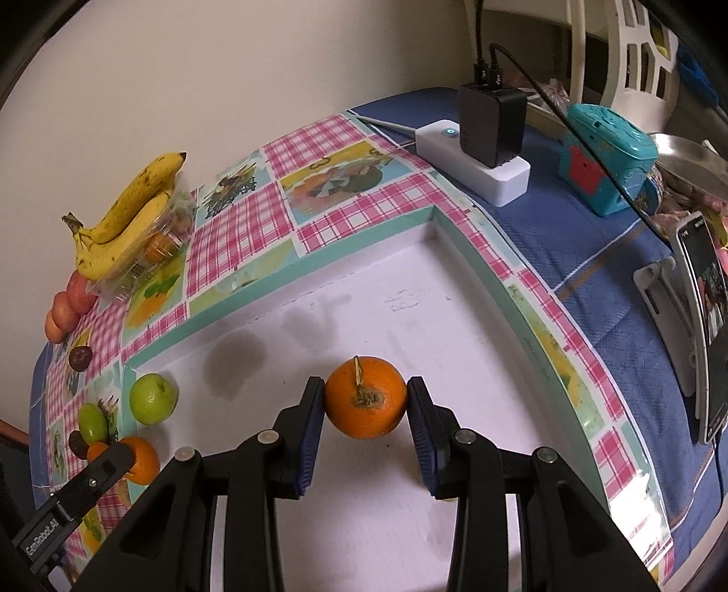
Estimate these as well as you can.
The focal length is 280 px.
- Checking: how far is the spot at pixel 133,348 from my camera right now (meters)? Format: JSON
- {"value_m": 0.219}
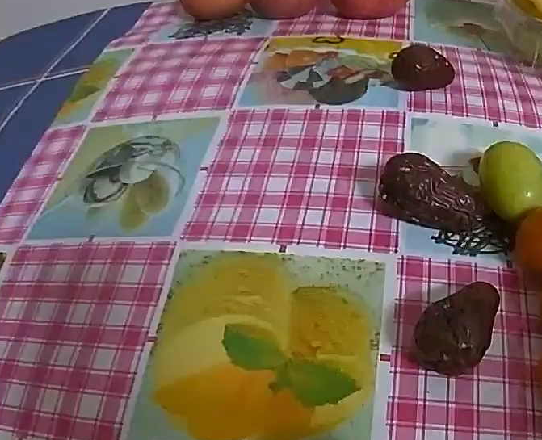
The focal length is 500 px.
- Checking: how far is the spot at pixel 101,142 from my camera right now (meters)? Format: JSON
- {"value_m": 0.365}
